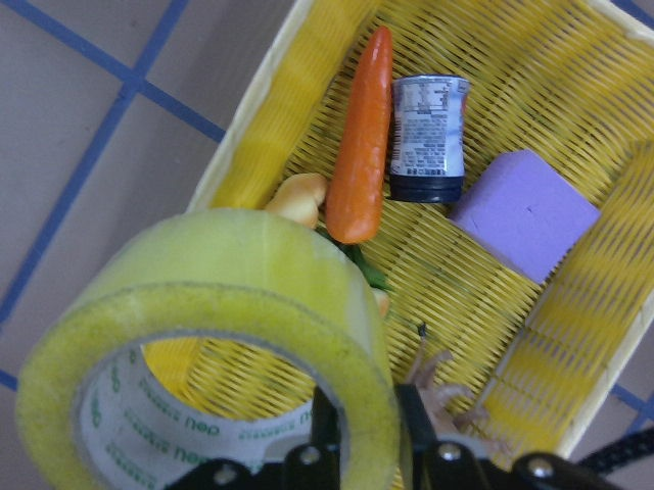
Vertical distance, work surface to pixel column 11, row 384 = 0 centimeters
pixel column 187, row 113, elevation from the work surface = 0 centimeters
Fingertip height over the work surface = 20 centimeters
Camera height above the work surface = 34 centimeters
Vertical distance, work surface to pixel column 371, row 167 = 4 centimeters
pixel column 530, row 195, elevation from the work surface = 6 centimeters
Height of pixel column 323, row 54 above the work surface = 3 centimeters
